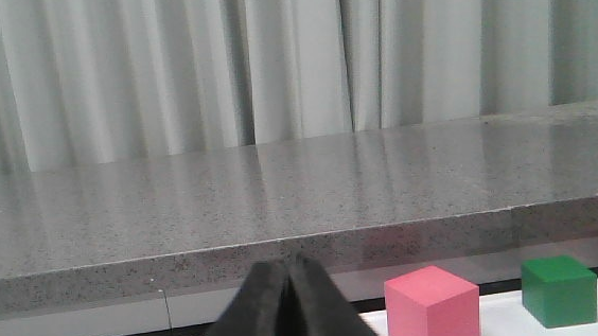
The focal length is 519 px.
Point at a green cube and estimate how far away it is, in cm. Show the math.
Position in the image: (560, 289)
Opposite edges: (558, 256), (561, 326)
Size in the image = sqrt((561 - 558)^2 + (326 - 256)^2) = 70 px
Real size ≈ 6.9 cm
Depth = focal length * real size / size in the image = 519 * 6.9 / 70 = 51.2 cm
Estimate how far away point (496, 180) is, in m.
0.660
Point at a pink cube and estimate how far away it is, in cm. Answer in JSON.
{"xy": [432, 313], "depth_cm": 45.4}
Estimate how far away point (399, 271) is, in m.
0.566
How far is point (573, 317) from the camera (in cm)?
49.6
